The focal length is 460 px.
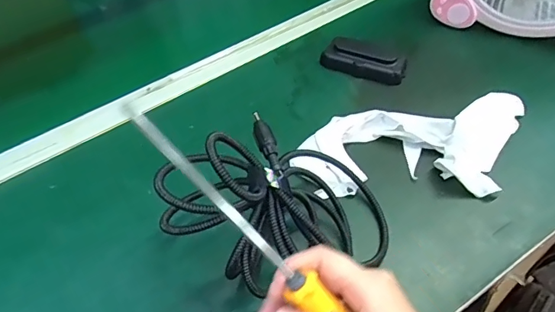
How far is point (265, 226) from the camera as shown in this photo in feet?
1.264

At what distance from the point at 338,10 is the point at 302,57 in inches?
4.59

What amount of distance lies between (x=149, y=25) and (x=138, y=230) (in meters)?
1.571

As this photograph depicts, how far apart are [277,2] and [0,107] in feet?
3.206

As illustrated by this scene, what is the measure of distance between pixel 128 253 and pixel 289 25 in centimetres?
39.3

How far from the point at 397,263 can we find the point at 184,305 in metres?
0.207

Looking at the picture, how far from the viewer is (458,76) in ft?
1.927

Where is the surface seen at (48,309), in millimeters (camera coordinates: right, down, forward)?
(-217, 146, 439)

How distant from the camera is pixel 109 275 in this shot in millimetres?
457

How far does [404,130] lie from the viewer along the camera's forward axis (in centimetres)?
51.6

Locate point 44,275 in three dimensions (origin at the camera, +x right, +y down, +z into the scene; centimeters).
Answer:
(-23.2, 11.9, 46.2)

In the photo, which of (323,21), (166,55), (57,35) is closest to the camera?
(323,21)

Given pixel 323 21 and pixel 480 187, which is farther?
pixel 323 21

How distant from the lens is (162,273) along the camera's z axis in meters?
0.456

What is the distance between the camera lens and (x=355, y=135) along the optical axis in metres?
0.529

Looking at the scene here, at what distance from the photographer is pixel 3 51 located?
3.152 feet

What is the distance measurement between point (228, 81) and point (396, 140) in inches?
8.58

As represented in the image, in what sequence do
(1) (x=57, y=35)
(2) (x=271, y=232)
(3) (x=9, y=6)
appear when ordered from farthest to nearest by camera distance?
(1) (x=57, y=35) > (3) (x=9, y=6) > (2) (x=271, y=232)

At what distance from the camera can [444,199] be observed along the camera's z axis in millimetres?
482

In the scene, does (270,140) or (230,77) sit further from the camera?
(230,77)

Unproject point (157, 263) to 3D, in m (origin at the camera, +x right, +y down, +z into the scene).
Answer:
(-0.120, 0.108, 0.462)

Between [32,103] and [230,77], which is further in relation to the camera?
[32,103]

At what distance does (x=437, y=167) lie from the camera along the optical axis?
49.8cm
